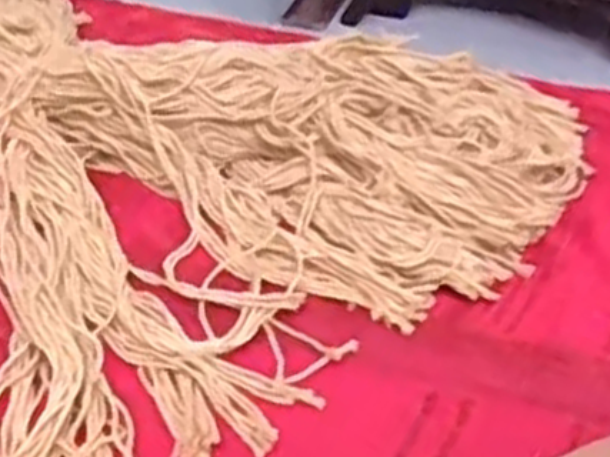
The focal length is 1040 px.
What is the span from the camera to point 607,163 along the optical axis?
0.501 m

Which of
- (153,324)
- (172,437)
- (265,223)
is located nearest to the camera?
(172,437)

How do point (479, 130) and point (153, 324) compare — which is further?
point (479, 130)

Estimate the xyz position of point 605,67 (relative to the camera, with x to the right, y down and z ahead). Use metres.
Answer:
(0.616, -0.331, 2.200)

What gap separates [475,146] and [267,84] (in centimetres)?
10.1

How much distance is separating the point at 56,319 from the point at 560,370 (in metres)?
0.198

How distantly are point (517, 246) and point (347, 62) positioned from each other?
13.0 centimetres

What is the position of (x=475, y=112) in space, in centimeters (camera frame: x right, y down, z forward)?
(8.0, -5.5, 50.2)

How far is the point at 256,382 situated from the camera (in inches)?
15.73

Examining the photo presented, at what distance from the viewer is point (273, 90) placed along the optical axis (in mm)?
483

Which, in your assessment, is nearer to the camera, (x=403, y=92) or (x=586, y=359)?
(x=586, y=359)

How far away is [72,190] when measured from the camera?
1.542 ft

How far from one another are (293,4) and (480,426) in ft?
6.102

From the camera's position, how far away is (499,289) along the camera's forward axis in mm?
438

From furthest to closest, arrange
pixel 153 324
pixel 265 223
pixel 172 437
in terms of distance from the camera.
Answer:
1. pixel 265 223
2. pixel 153 324
3. pixel 172 437

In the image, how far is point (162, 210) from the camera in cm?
48.6

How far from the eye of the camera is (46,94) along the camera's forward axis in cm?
49.7

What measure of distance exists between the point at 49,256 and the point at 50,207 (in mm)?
29

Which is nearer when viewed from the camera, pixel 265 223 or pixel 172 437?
pixel 172 437

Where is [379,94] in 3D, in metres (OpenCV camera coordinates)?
(0.035, -0.063, 0.498)

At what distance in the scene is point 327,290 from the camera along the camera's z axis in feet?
1.431

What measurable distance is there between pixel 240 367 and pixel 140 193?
0.125m

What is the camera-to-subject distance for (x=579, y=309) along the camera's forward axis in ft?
1.430
